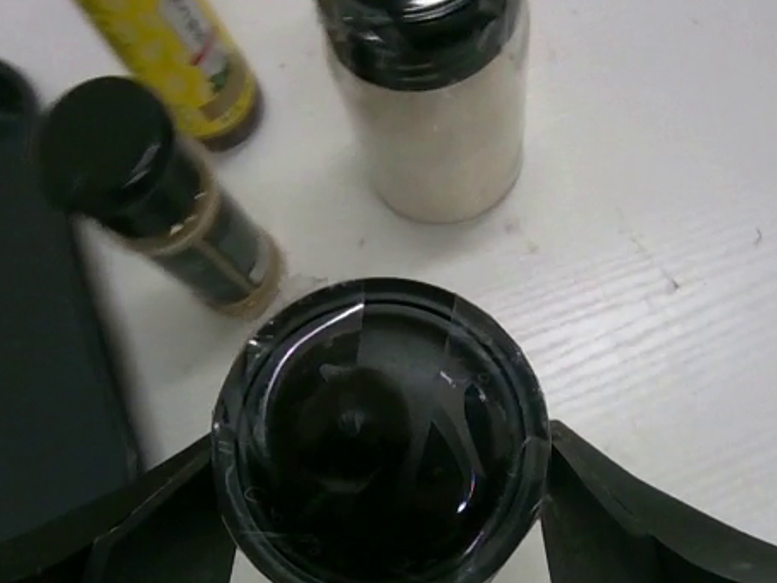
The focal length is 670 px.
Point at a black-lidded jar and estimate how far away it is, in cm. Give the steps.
Pixel: (371, 418)
Endpoints: (212, 447), (550, 447)
Size in the image = 550 − 212 = 338 px
Real size ≈ 6.1 cm
Depth = focal length × real size / size in the image = 670 × 6.1 / 338 = 12.1 cm
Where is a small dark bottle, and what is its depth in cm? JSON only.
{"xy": [163, 194], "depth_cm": 18.6}
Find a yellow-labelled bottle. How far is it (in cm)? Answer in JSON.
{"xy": [180, 31], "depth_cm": 23.0}
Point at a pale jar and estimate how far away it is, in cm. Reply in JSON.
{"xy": [443, 132], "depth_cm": 20.9}
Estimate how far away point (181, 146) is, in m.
0.184
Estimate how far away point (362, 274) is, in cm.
27.3
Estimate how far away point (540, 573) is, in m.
0.237
